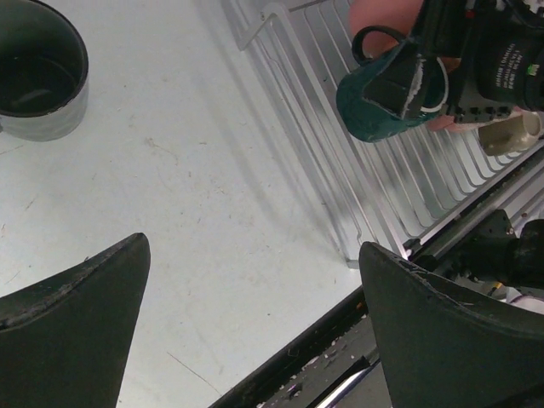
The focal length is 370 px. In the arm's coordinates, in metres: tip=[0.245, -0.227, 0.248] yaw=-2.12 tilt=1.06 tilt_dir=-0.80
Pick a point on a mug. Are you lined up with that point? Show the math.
Mug: at (12, 50)
Where the gripper would land, going straight down: (160, 251)
Error right in the picture ≈ -0.134 m
Error up in the picture ≈ 0.170 m
Picture right, in the arm's axes = (cos(yaw), sin(yaw)) = (cos(-2.12), sin(-2.12)) = (-0.522, -0.853)
Picture up, in the arm's axes = (-sin(yaw), cos(yaw)) = (0.853, -0.522)
Move = error right × picture right + error up × picture up = -0.134 × (-0.522, -0.853) + 0.170 × (0.853, -0.522) = (0.215, 0.026) m
New position = tip + move = (0.245, -0.227) + (0.215, 0.026) = (0.460, -0.201) m
Distance to move = √(0.215² + 0.026²) = 0.217 m
Lined up (within 0.02 m)? 0.217 ≥ 0.02, so no
